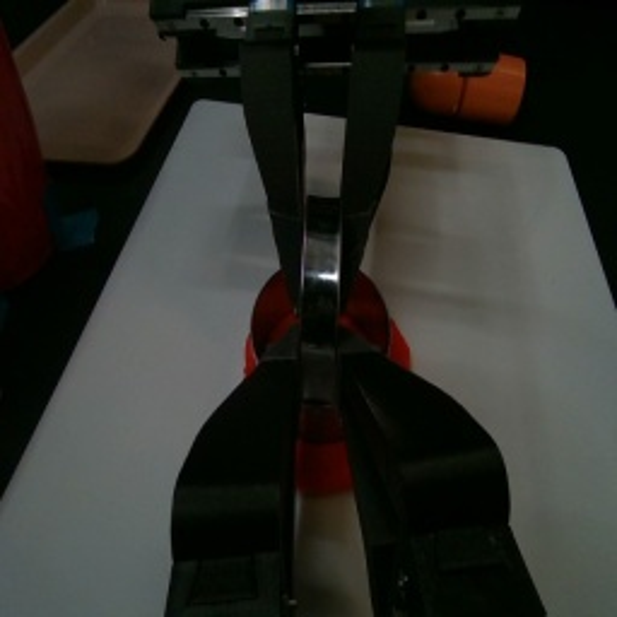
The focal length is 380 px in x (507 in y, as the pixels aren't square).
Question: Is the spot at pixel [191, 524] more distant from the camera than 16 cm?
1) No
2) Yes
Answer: 1

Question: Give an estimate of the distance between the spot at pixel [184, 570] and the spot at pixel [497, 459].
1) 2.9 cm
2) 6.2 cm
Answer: 2

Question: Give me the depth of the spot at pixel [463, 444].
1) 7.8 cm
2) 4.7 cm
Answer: 1

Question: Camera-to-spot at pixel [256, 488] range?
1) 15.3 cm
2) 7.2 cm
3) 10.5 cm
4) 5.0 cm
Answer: 2

